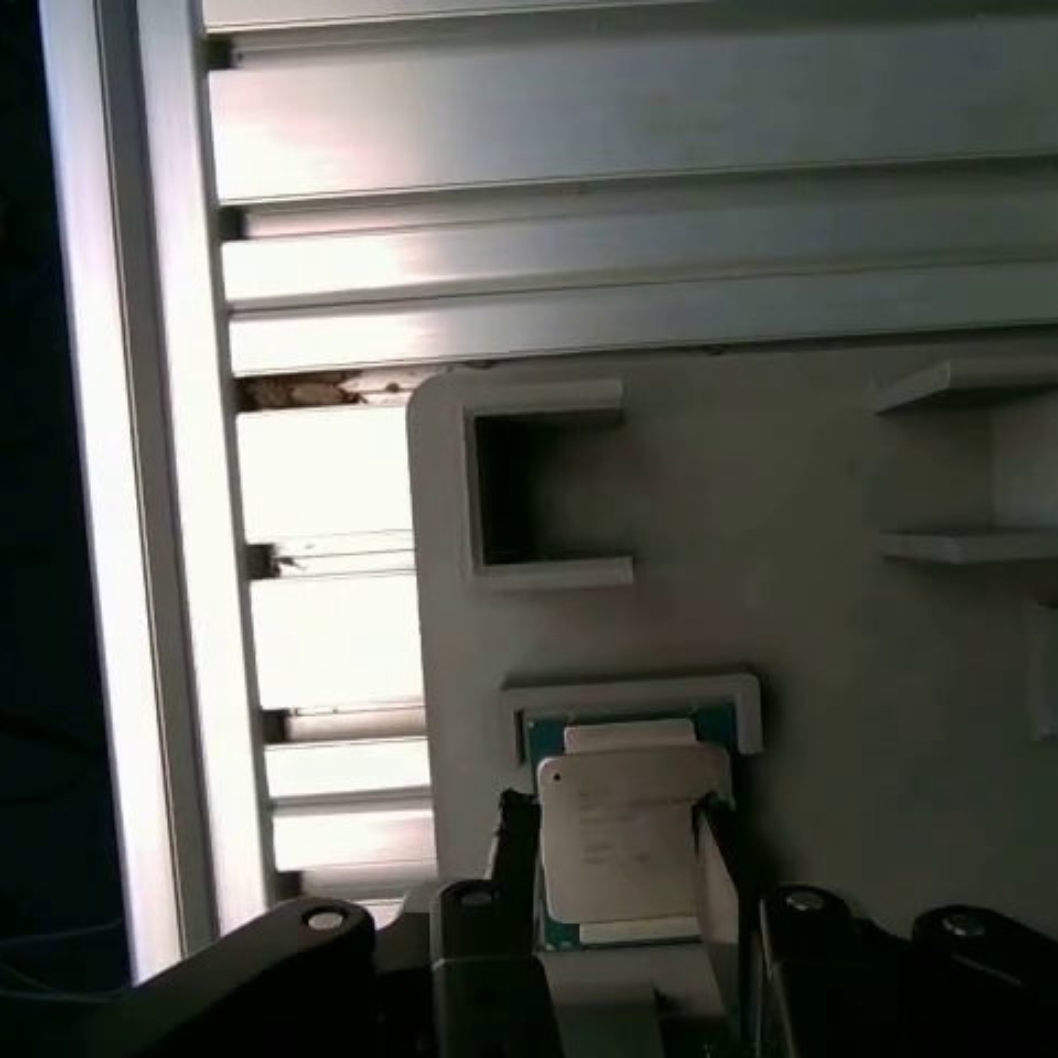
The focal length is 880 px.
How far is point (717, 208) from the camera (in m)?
0.206
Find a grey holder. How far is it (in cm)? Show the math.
Location: (1048, 430)
Endpoints: (994, 360), (1002, 561)
Size in pixels = √((1002 - 994)² + (561 - 360)²) = 201 px
Real size ≈ 3.8 cm
Depth = focal length × real size / size in pixels = 880 × 3.8 / 201 = 16.6 cm
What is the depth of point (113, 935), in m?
1.057
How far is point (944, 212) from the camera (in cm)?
20.5
